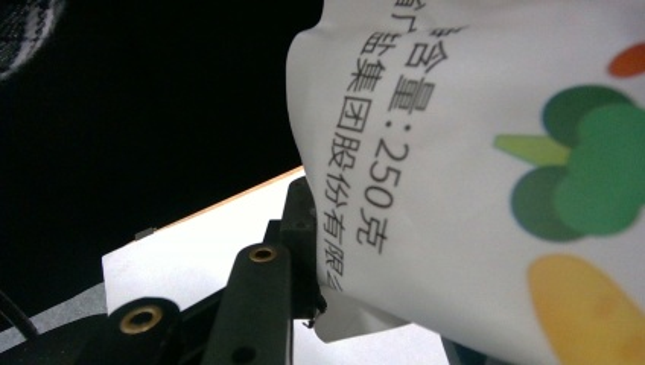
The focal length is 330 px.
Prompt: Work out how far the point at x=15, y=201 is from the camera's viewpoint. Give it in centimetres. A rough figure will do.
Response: 62 centimetres

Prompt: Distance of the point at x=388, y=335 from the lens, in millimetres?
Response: 213 millimetres

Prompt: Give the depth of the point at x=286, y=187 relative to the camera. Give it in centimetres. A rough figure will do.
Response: 40 centimetres

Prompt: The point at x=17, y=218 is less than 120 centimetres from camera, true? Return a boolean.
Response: true

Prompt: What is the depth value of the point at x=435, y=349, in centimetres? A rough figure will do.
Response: 20 centimetres

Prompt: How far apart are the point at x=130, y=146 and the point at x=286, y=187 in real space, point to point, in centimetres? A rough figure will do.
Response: 43 centimetres

